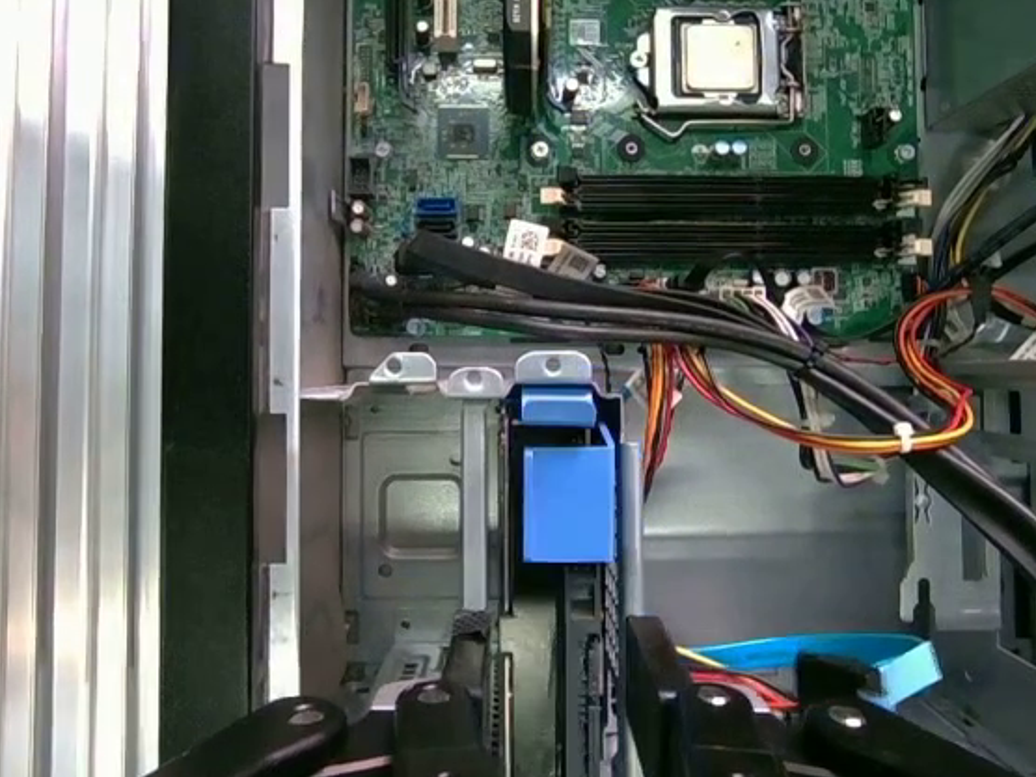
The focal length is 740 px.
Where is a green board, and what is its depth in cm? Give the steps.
Pixel: (859, 23)
Edge pixels: (348, 83), (913, 76)
Size in the image = sqrt((913 - 348)^2 + (83 - 76)^2) = 565 px
Real size: about 24.2 cm
Depth = focal length * real size / size in the image = 740 * 24.2 / 565 = 31.7 cm
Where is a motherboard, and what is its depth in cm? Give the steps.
Pixel: (640, 88)
Edge pixels: (347, 113), (917, 113)
Size in the image = 917 - 347 = 570 px
Real size: about 24.4 cm
Depth = focal length * real size / size in the image = 740 * 24.4 / 570 = 31.7 cm
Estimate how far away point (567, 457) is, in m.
0.167
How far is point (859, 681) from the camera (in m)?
0.137
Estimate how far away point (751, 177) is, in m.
0.307
